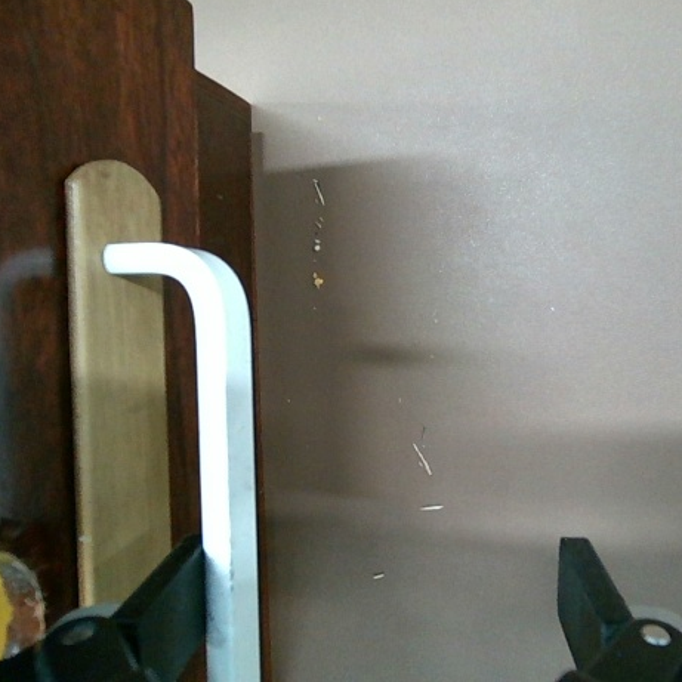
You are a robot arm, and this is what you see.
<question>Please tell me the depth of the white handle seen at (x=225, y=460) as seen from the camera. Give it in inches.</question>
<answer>5.2 in</answer>
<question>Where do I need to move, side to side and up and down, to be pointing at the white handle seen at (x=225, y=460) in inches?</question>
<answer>1.4 in left / 1.4 in up</answer>
